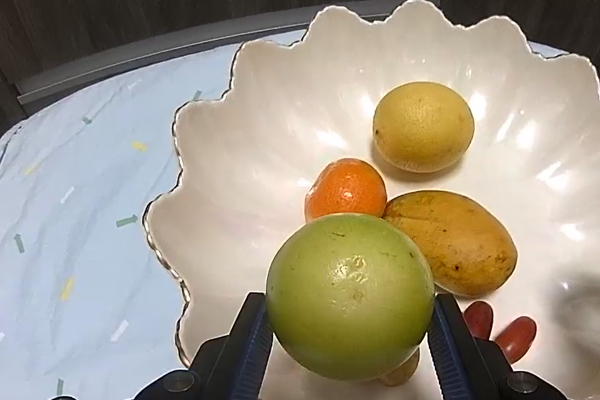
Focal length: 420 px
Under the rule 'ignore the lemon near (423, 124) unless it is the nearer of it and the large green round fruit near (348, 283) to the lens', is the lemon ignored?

Yes

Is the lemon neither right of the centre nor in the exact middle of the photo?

No

